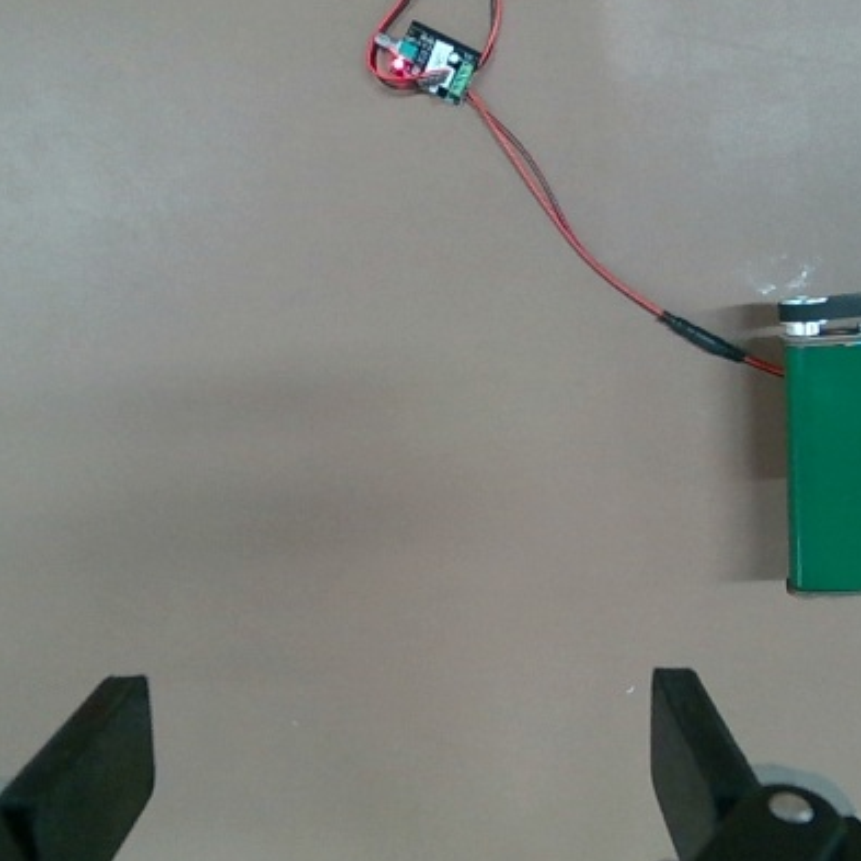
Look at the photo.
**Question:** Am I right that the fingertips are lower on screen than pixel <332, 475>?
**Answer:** Yes.

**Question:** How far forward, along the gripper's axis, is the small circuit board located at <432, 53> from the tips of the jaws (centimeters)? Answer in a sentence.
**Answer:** The forward distance from the fingertips along the gripper's pointing direction to the small circuit board located at <432, 53> is 38.3 centimeters.

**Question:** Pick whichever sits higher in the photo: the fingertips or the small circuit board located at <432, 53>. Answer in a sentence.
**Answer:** In the photo, the small circuit board located at <432, 53> appears higher than the fingertips.

